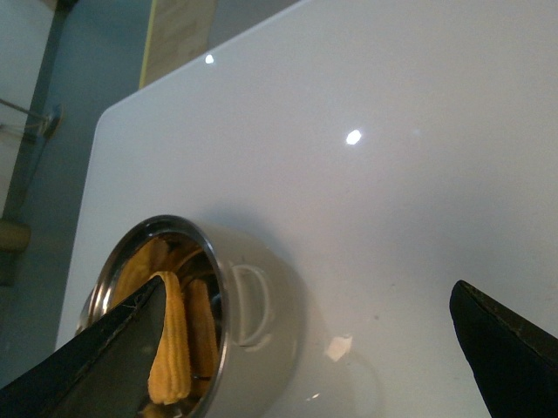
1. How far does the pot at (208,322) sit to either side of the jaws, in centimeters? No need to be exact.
9 cm left
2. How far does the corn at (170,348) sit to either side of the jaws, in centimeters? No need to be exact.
12 cm left
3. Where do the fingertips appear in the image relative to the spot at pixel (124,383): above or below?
Above
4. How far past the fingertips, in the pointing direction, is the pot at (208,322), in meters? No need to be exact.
0.22 m
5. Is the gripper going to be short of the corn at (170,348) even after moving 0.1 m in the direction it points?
Yes
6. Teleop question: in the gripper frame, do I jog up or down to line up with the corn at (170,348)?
Down
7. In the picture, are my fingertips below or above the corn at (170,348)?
Above
